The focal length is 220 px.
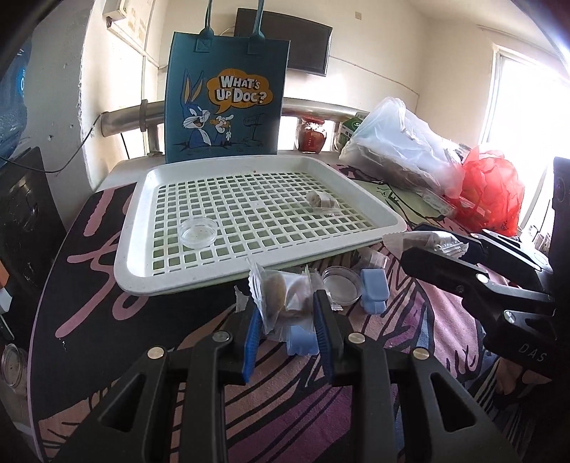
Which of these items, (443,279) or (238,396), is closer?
(443,279)

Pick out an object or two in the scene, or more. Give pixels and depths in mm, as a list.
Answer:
- white tray (143, 278): 132 mm
- snack packet (281, 299): 116 mm

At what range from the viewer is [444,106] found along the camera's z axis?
1614mm

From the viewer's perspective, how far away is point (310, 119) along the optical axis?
0.527 metres

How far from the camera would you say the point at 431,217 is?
359 millimetres

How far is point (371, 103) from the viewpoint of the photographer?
1740 millimetres

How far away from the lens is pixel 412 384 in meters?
0.054

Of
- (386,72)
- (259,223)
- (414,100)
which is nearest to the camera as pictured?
(259,223)

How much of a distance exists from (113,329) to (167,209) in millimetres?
166

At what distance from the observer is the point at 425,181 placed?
1.358ft

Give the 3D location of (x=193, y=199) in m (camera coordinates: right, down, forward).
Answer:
(-0.126, -0.053, 0.273)

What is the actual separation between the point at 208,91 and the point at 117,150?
338 millimetres

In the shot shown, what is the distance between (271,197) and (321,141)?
355mm

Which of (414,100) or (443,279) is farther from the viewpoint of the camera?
(414,100)

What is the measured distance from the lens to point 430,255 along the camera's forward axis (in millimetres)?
98

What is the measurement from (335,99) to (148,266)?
197.0 cm

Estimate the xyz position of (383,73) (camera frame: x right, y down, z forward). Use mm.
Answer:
(974, -1668, 1569)

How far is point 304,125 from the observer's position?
54.3cm
